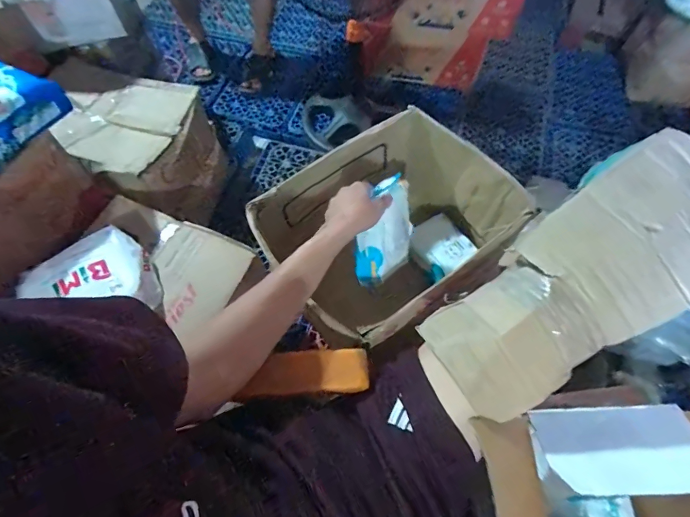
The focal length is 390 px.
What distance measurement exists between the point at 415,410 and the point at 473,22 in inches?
52.37

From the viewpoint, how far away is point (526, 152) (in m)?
1.360

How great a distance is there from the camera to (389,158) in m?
0.778

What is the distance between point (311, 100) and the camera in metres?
1.446

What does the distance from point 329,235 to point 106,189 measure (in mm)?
627

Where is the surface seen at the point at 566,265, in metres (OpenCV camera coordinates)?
(0.244, 0.007, 0.430)

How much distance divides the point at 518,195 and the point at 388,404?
0.411 meters

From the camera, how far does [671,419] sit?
0.466m

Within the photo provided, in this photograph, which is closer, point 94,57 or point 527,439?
point 527,439

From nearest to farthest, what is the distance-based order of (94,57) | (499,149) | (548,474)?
1. (548,474)
2. (94,57)
3. (499,149)

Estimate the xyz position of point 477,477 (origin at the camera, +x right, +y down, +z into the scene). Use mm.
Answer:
(137, 228, 406)

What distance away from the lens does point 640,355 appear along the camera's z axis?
0.858 m

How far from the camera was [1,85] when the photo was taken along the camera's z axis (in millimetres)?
615

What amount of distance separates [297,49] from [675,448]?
1.651 metres

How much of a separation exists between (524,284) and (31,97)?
79.5cm

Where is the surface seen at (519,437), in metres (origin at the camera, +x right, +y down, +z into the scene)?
(0.202, 0.209, 0.453)

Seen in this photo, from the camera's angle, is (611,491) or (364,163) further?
(364,163)

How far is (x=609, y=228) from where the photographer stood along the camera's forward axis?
0.422 metres

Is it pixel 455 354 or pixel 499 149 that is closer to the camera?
pixel 455 354

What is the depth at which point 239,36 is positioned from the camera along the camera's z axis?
1647 millimetres

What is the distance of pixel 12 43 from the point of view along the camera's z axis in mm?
915

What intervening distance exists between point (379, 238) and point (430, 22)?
3.460 feet

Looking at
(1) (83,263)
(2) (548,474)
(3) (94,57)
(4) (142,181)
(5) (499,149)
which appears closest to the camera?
(2) (548,474)
